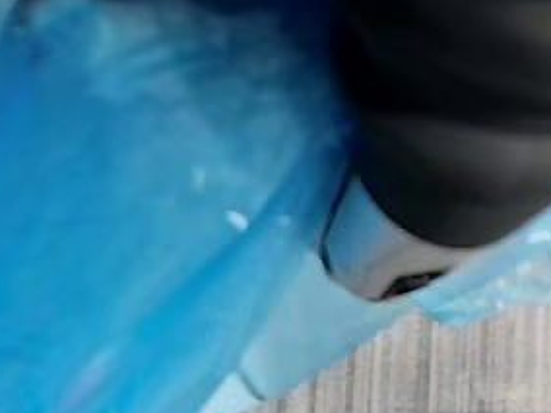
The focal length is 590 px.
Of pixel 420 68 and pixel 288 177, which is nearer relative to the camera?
pixel 420 68

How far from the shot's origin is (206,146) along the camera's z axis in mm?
92

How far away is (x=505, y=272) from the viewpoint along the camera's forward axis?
0.469 ft

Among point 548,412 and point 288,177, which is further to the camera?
point 548,412

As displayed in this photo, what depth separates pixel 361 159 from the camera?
8.6 centimetres

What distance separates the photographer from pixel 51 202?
9.4 cm

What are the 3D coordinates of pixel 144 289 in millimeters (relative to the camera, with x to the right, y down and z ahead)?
(-21, 14, 96)

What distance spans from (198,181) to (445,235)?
39mm

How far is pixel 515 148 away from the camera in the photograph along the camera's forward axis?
0.071 metres

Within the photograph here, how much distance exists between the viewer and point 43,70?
0.088 metres

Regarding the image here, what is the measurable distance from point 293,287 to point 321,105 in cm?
3.8

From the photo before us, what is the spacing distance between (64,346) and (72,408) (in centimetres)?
1.2

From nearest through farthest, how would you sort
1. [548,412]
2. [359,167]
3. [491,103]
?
[491,103] → [359,167] → [548,412]

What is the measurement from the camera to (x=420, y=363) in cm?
77.2

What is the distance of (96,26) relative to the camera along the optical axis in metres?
0.087

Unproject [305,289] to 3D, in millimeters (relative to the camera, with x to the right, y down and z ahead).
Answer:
(6, 17, 117)

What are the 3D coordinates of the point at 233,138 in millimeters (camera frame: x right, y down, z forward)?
(-6, -11, 93)

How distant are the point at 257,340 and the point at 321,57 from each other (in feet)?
0.206

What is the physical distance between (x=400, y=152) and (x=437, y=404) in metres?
0.783

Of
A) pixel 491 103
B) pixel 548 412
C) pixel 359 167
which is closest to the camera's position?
pixel 491 103

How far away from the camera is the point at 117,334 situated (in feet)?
0.319

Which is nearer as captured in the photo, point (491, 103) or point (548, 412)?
point (491, 103)

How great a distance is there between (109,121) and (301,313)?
60 mm
